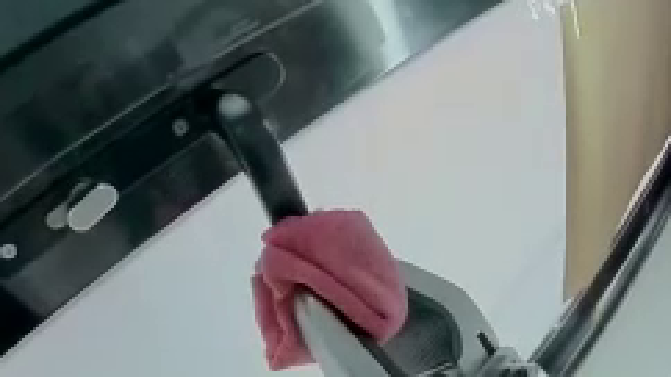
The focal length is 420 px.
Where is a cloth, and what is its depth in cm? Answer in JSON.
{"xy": [328, 286], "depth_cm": 20.9}
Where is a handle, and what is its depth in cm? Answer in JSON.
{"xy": [253, 162], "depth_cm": 20.8}
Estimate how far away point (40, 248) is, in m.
0.195
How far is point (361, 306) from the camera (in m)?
0.209
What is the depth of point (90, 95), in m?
0.167
